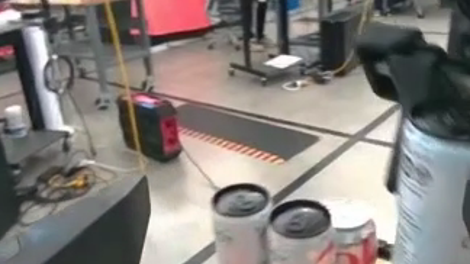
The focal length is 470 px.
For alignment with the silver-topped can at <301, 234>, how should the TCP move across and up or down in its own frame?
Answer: right by 0.7 inches and down by 6.5 inches
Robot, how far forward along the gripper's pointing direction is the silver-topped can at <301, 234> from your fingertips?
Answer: 9.0 inches
